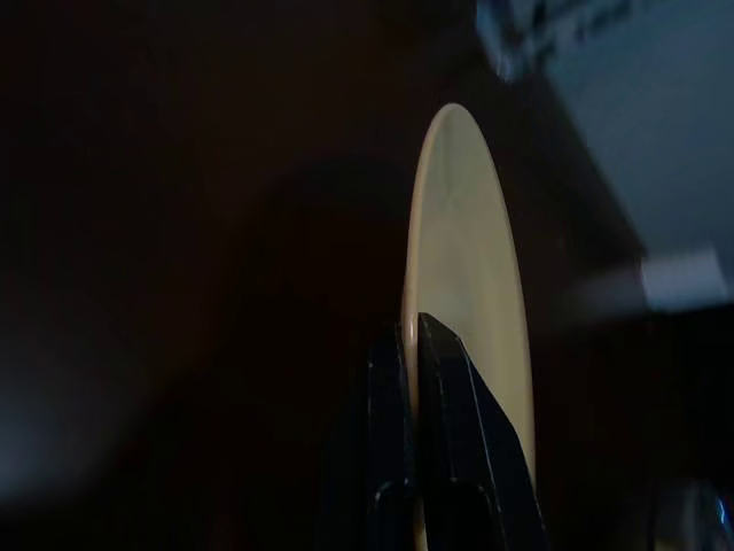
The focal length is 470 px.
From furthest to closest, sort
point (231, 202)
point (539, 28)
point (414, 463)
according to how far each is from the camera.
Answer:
1. point (539, 28)
2. point (231, 202)
3. point (414, 463)

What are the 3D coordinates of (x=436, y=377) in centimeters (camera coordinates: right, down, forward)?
(1.1, 1.7, 7.9)

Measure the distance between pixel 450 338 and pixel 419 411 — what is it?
0.056 feet

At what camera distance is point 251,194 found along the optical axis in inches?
6.15

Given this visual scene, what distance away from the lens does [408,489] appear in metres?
0.064

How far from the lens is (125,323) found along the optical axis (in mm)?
113

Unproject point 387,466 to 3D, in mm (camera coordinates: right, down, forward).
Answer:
(2, 27, 66)

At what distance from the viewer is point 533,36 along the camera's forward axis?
396 mm

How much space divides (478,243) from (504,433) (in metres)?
0.156

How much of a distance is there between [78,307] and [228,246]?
46 millimetres

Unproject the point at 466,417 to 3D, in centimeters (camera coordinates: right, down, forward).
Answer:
(1.5, 2.2, 7.3)

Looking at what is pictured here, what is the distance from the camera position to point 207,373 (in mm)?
125

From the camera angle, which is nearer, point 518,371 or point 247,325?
point 247,325

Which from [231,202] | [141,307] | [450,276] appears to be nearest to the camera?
[141,307]

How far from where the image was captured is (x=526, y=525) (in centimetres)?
6.1

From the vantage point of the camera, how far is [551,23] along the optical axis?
1.265ft

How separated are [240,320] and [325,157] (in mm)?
86

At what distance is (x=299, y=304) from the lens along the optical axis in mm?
158

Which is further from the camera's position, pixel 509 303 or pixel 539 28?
pixel 539 28

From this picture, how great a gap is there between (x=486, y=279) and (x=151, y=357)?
0.158m

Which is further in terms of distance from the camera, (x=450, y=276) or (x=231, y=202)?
(x=450, y=276)

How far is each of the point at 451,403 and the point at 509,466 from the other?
0.041ft

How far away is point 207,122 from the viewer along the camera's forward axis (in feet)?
0.496
